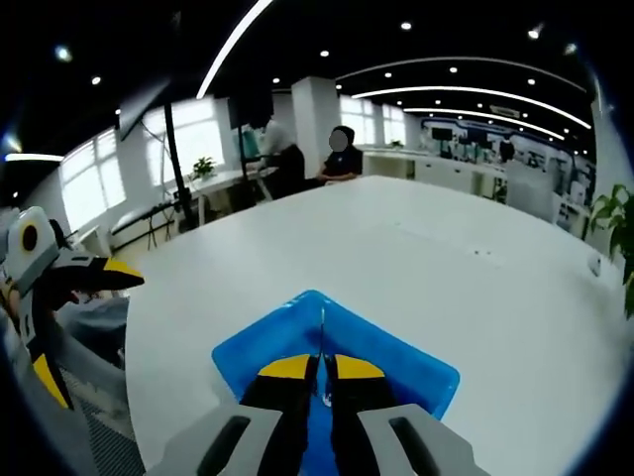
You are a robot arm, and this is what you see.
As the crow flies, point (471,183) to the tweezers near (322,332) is 2.526 meters.
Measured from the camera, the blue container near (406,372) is 0.146 meters away.
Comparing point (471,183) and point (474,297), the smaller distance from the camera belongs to point (474,297).
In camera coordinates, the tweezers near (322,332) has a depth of 0.216 meters.
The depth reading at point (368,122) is 4.697 meters.
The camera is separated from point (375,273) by 0.321 meters.
